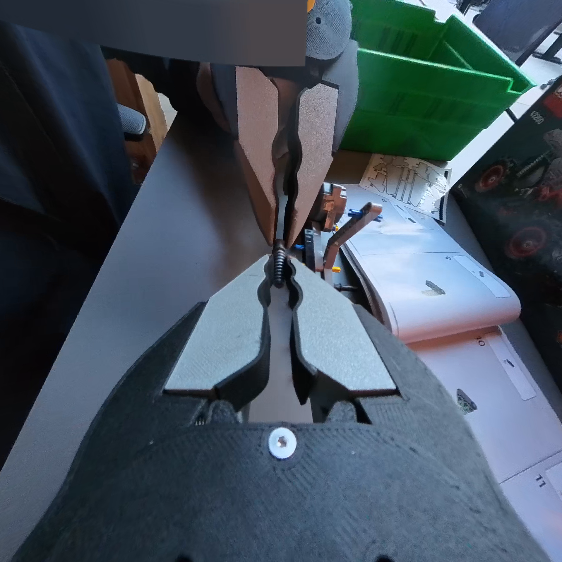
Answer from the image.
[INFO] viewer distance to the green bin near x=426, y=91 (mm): 251
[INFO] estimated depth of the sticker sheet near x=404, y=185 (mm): 302
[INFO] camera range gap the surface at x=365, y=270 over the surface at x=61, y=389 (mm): 58
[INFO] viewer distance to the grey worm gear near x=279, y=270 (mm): 139
